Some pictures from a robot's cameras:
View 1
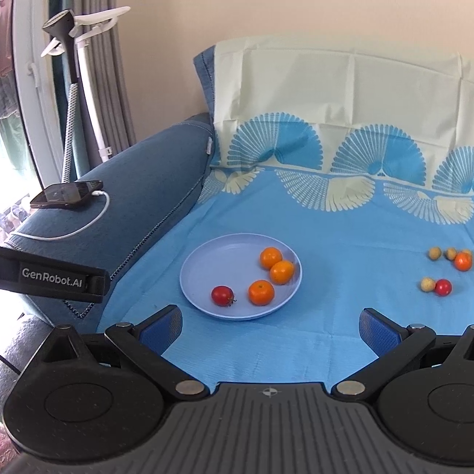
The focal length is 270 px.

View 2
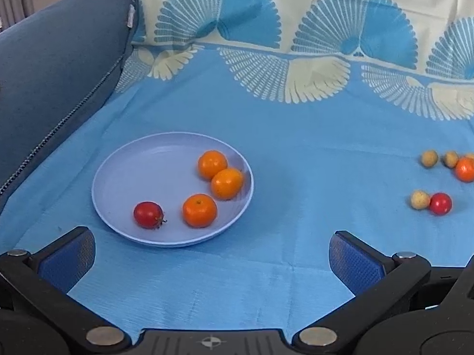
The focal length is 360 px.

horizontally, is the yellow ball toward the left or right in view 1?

Right.

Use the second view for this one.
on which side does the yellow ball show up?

Right.

